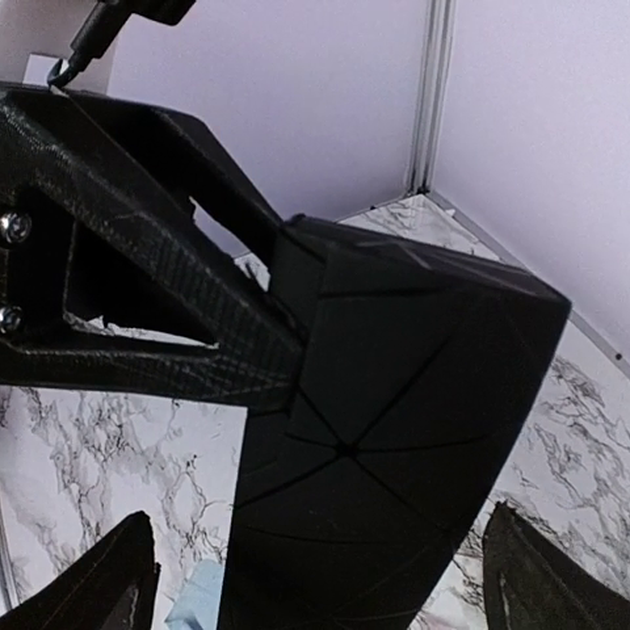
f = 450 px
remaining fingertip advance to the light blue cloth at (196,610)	113 millimetres.
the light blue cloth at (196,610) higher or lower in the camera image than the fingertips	Lower.
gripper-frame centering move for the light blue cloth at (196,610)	101 millimetres to the left / 278 millimetres down.
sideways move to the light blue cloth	101 millimetres to the left.
